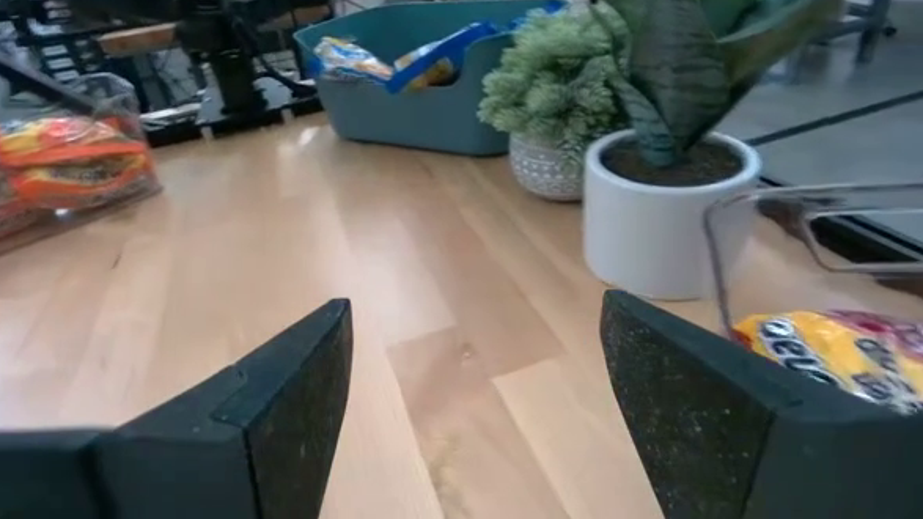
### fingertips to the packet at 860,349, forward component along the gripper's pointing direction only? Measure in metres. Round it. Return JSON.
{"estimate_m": 0.06}

